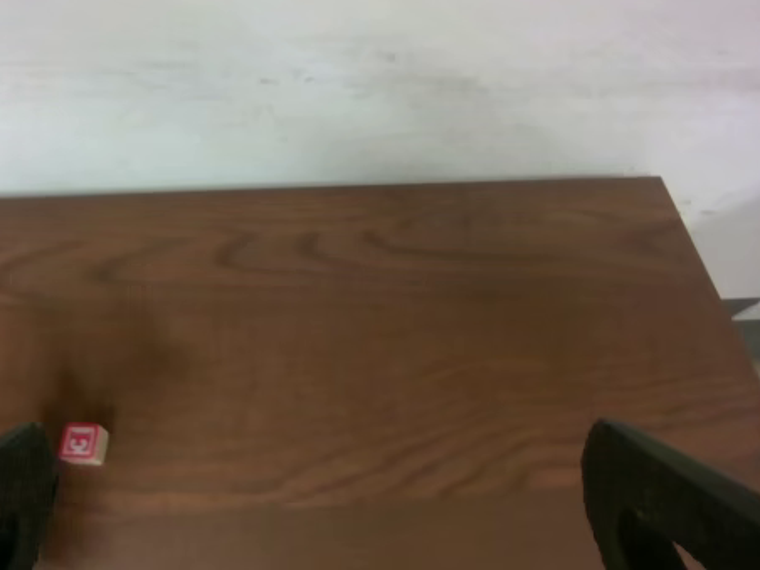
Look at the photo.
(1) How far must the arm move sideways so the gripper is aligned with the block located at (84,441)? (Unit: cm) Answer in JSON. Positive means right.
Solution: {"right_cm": -19.8}
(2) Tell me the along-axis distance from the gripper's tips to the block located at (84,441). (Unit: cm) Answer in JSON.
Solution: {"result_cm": 29.4}
